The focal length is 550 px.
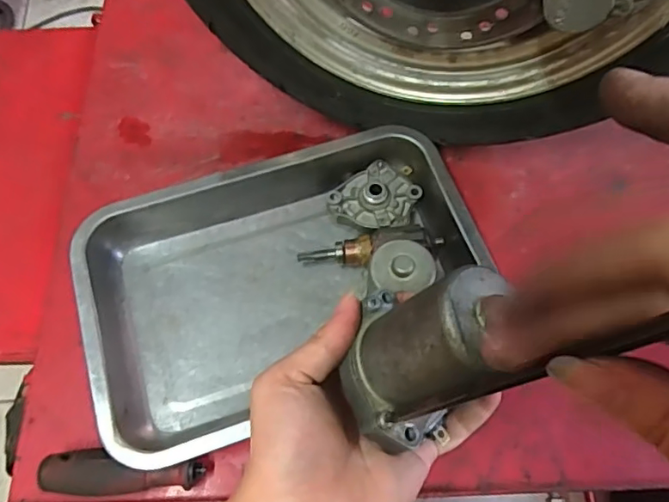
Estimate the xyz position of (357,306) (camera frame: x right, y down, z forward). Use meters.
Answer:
(0.012, 0.028, 0.278)

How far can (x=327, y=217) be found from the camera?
49.3cm

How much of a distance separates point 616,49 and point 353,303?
0.880 ft

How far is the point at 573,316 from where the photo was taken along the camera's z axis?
17.4 cm

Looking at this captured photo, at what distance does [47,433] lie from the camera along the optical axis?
1.412 ft

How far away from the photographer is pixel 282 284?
0.471m

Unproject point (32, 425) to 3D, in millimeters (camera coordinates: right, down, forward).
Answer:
(-235, 136, 428)

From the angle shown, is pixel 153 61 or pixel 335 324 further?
pixel 153 61

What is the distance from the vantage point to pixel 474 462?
0.415 meters

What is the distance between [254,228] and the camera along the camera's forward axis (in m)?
0.487

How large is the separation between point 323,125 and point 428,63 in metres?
0.124

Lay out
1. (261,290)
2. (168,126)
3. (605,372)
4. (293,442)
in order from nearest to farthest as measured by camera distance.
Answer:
(605,372), (293,442), (261,290), (168,126)

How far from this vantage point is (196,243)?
48.2 cm

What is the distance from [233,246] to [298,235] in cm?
5.8

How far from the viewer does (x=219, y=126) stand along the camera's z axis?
0.533 metres

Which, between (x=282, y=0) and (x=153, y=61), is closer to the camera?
(x=282, y=0)

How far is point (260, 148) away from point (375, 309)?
0.941 feet

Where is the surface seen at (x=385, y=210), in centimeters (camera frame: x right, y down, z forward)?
(4.4, -3.5, 47.0)

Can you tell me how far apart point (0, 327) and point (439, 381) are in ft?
1.306

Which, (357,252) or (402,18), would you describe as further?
(357,252)

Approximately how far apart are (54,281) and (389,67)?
0.336 metres

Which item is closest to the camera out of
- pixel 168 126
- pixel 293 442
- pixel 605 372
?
pixel 605 372

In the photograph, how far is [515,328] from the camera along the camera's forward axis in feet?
0.589
